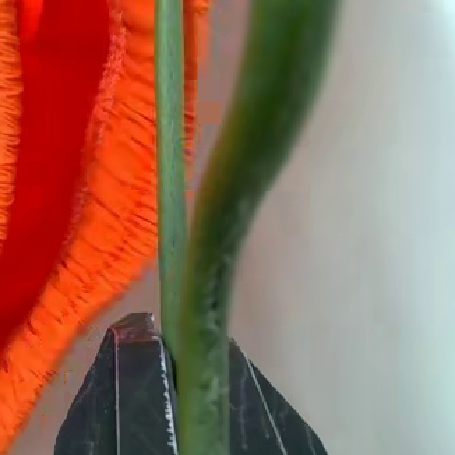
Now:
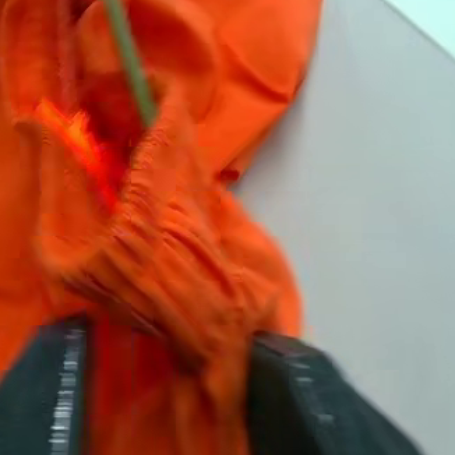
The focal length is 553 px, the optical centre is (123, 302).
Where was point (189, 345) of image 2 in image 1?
moved
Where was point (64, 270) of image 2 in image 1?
moved
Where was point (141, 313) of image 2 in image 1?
moved
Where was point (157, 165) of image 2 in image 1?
moved
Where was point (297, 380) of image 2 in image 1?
on the gripper
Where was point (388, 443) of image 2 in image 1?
on the gripper
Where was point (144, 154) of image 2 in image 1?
moved
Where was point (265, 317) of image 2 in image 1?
moved
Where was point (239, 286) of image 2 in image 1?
moved
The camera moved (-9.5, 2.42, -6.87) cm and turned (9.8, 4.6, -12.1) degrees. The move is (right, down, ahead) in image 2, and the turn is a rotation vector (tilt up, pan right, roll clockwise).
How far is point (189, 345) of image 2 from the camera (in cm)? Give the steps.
In image 1: it moved, so can't triangulate
Estimated depth ≈ 8.5 cm
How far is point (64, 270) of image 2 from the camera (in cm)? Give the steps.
In image 1: it moved, so can't triangulate
Estimated depth ≈ 8.6 cm
